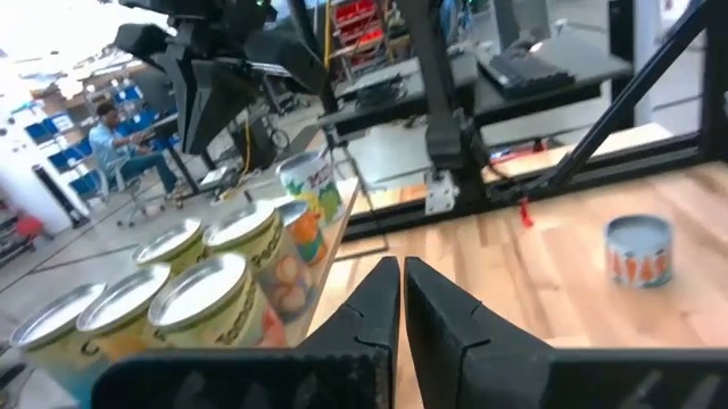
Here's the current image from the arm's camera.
the spot at column 526, row 59 compared to the spot at column 84, row 55, nearer: The spot at column 526, row 59
the spot at column 48, row 200 compared to the spot at column 647, row 127, nearer: The spot at column 647, row 127
the spot at column 108, row 142 camera range: 14 feet
camera-to-spot at column 18, row 53 distance: 14 feet
